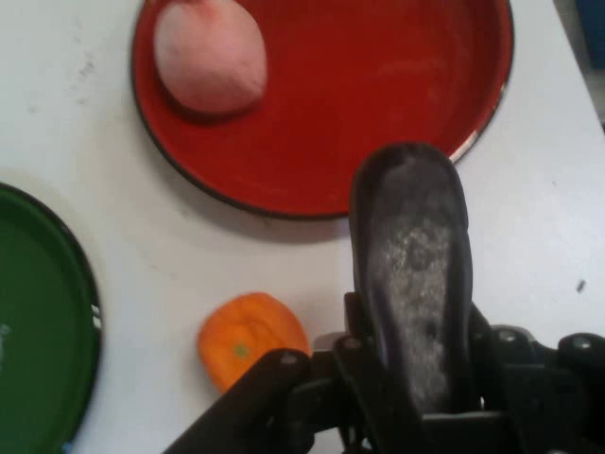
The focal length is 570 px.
At which pixel can you see a red plate, and how far away, in millimetres? It may not be in the frame, in which case answer n/a.
=> (377, 124), 371mm
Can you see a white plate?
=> No.
